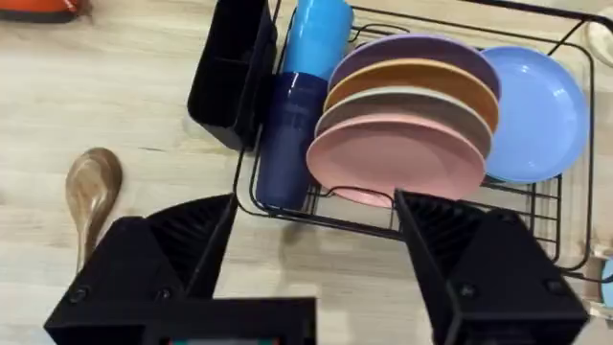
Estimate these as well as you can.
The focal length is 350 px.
depth reading for pixel (541, 126):
44.5 cm
Euclidean pixel (5, 209)–pixel (93, 132):
14.2 cm
more distant of pixel (592, 232) / pixel (390, 147):
pixel (592, 232)
camera distance difference pixel (56, 169) vs pixel (241, 118):
10.7 cm
